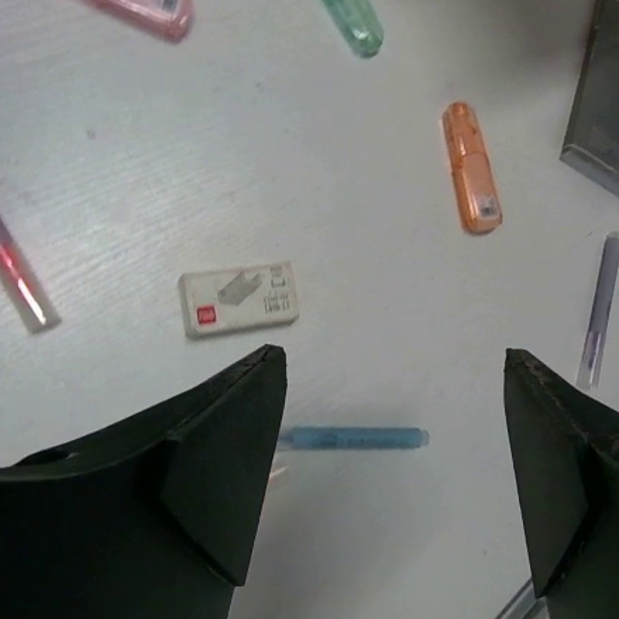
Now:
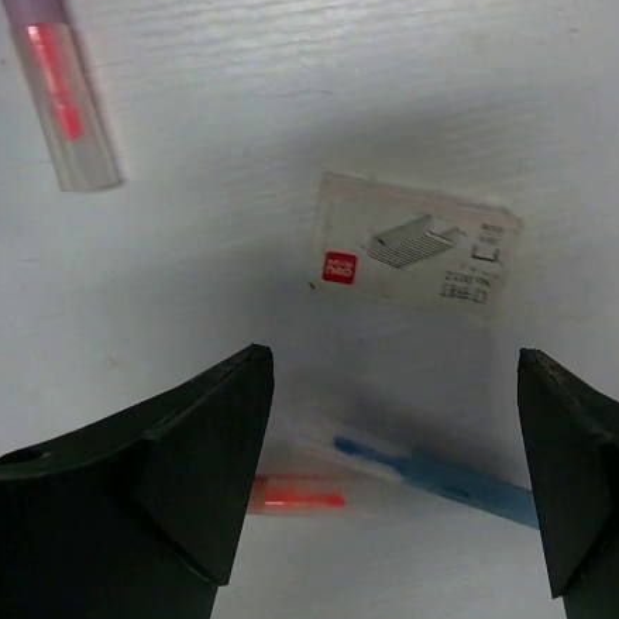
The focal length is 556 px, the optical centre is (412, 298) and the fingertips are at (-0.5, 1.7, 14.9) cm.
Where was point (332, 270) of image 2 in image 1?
[203, 317]
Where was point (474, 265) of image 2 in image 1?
[275, 290]
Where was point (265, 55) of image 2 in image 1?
[128, 231]
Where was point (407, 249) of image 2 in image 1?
[238, 293]
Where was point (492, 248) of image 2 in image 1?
[280, 278]
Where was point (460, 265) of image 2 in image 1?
[268, 292]
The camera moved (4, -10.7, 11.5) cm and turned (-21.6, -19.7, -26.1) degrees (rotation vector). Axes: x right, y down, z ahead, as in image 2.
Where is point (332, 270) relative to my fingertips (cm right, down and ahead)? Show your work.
In image 1: (203, 317)
Lens distortion: small
Corrected for the turn = (203, 317) rotated by (21.6, 19.7, 26.1) degrees = (452, 56)
Disparity in y = 56 - 270 = -214 px
Pixels from centre = 56 - 298 = -242 px
Depth = (focal length * move down - pixels from centre * move ahead) / disparity = (556 * (-10.7) - (-242) * 11.5) / (-214) = (-5949.2 - (-2783)) / (-214) = -3166.2 / (-214) = 14.8 cm
Right of the camera = (x - centre x) * depth / focal length = (332 - 412) * 14.8 / 556 = -2.1 cm
Down from the camera = (y - centre y) * depth / focal length = (270 - 298) * 14.8 / 556 = -0.7 cm
Offset = (right, down, depth) - fingertips = (-2.1, -0.7, 14.8) - (-0.5, 1.7, 14.9) = (-1.6, -2.4, -0.1) cm
Is that point where the fingertips would close? no
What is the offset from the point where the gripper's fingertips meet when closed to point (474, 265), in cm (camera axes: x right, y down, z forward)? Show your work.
In image 1: (275, 290)
Lens distortion: small
Corrected for the turn = (275, 290) rotated by (21.6, 19.7, 26.1) degrees = (531, 56)
Disparity in y = 56 - 265 = -209 px
Pixels from centre = 56 - 298 = -242 px
Depth = (focal length * move down - pixels from centre * move ahead) / disparity = (556 * (-10.7) - (-242) * 11.5) / (-209) = (-5949.2 - (-2783)) / (-209) = -3166.2 / (-209) = 15.1 cm
Right of the camera = (x - centre x) * depth / focal length = (474 - 412) * 15.1 / 556 = 1.7 cm
Down from the camera = (y - centre y) * depth / focal length = (265 - 298) * 15.1 / 556 = -0.9 cm
Offset = (right, down, depth) - fingertips = (1.7, -0.9, 15.1) - (-0.5, 1.7, 14.9) = (2.2, -2.6, 0.2) cm
Is that point where the fingertips would close? no
